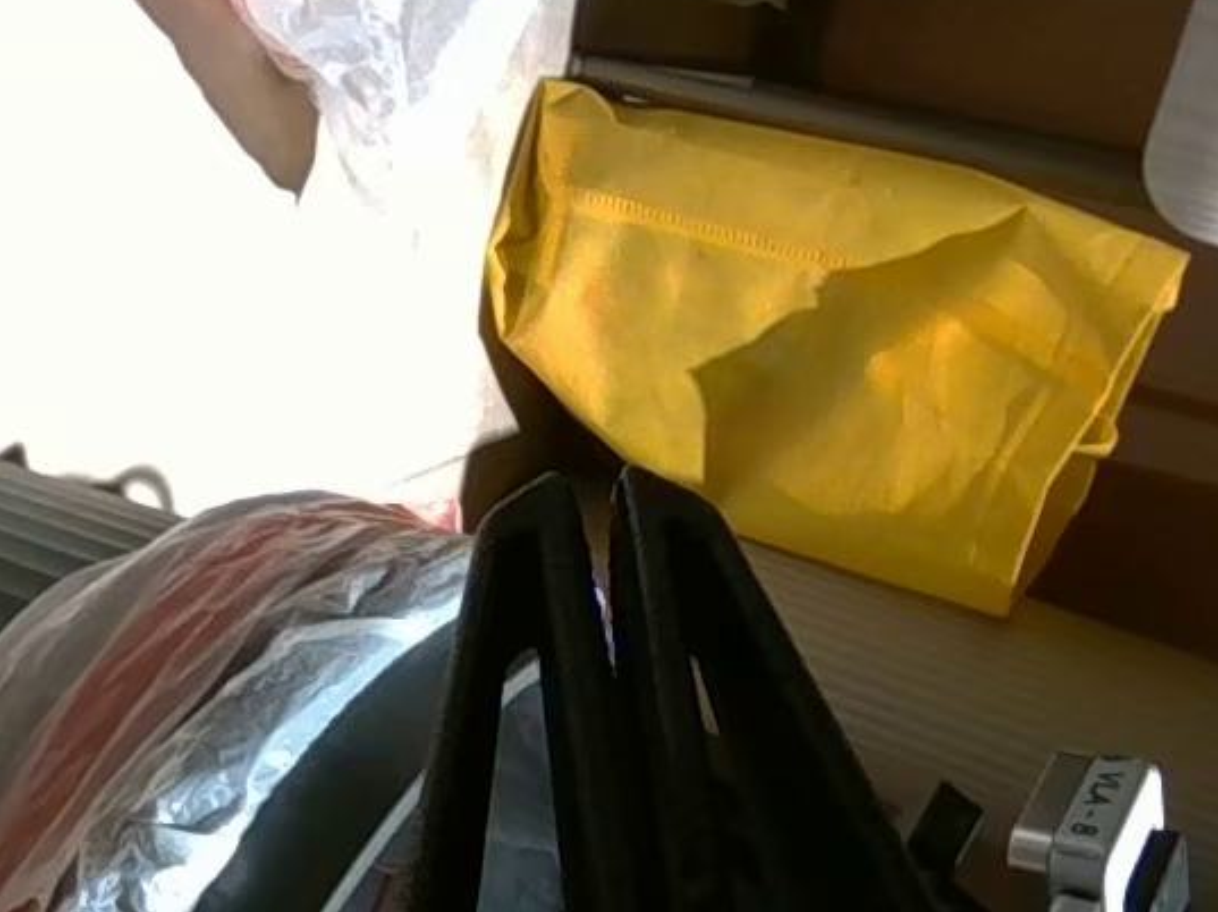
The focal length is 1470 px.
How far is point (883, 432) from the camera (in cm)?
77.3
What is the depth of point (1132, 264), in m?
0.675
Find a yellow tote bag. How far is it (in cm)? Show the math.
Position in the image: (831, 343)
Edge pixels: (493, 229), (1114, 441)
Size in the image = sqrt((1114 - 493)^2 + (441 - 229)^2) = 656 px
Real size: about 34.3 cm
Distance from the camera = focal length * real size / size in the image = 1470 * 34.3 / 656 = 76.9 cm
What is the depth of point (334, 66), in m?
0.519
